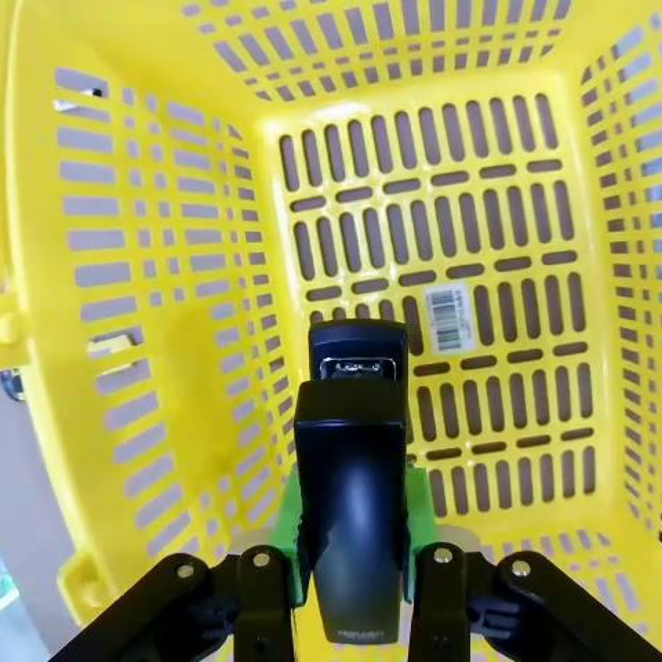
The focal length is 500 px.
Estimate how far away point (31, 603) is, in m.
0.342
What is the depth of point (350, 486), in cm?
11.9
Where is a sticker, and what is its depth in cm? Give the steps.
Position in the image: (447, 302)
Opposite edges: (445, 286), (455, 352)
Size in pixels = √((455 - 445)² + (352 - 286)²) = 67 px
True size ≈ 3.5 cm
Depth = focal length × true size / size in pixels = 500 × 3.5 / 67 = 26.1 cm
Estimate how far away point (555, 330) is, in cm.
24.9
